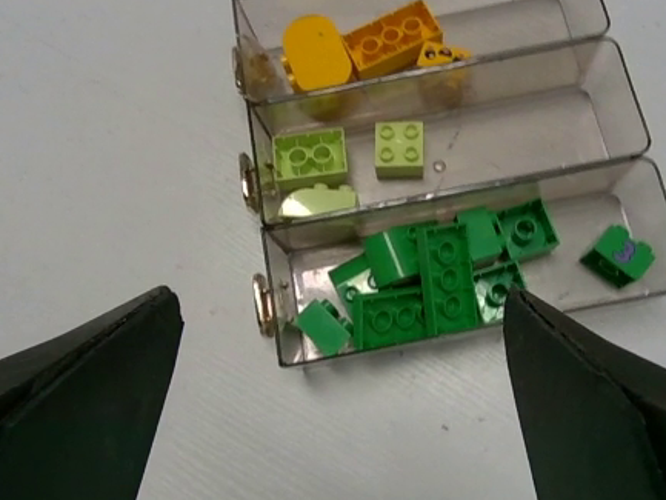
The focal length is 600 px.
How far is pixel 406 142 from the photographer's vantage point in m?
0.391

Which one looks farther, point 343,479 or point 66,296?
point 66,296

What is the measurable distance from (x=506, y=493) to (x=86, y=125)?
1.254 feet

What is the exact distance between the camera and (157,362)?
13.8cm

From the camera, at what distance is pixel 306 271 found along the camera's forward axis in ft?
1.308

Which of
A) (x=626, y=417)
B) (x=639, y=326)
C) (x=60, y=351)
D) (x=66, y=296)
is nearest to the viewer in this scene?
(x=626, y=417)

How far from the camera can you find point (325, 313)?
0.359 meters

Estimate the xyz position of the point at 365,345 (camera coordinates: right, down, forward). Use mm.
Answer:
(19, 55, 350)

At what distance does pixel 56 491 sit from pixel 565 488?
0.084 m

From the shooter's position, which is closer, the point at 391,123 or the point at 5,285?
the point at 391,123

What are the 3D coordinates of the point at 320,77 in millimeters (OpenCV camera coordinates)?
(-8, -114, 395)

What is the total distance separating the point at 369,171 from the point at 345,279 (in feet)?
0.266

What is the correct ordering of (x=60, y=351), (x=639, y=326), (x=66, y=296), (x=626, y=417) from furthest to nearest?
(x=66, y=296)
(x=639, y=326)
(x=60, y=351)
(x=626, y=417)

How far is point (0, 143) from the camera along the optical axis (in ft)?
1.501

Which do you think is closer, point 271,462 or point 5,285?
point 271,462

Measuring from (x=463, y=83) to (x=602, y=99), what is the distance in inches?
3.71

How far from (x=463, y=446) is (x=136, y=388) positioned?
279mm

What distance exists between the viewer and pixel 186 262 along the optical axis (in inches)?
16.31

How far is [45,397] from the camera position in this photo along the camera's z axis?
0.296 feet

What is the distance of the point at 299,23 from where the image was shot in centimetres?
40.9

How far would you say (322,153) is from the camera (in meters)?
0.400

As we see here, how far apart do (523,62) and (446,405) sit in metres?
0.216

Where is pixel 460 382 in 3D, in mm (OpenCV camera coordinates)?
(79, 81, 370)
